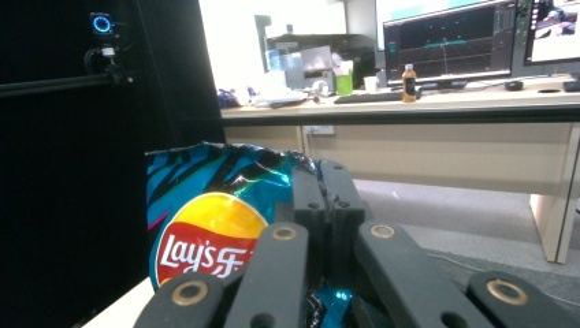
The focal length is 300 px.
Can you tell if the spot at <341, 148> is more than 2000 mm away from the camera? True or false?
False.

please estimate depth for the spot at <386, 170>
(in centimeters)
Approx. 150.6 cm.

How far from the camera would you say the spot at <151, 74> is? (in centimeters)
Approx. 130.4 cm.

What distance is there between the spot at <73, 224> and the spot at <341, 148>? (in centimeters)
Approx. 123.3 cm.

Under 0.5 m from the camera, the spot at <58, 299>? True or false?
False.

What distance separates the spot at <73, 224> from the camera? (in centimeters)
Approx. 113.6 cm.

